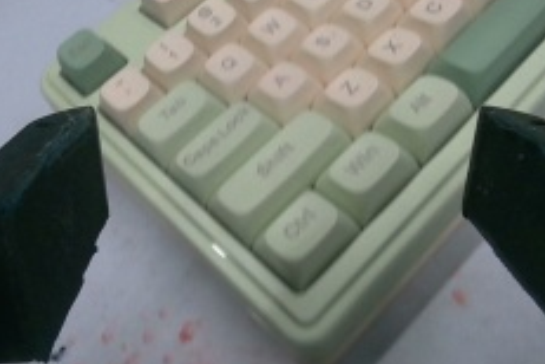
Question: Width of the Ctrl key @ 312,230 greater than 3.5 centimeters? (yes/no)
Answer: no

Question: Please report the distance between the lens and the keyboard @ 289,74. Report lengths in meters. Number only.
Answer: 0.152

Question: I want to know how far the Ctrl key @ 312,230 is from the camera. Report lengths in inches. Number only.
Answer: 4.9

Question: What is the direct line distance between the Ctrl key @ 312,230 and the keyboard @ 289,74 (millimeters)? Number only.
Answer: 52

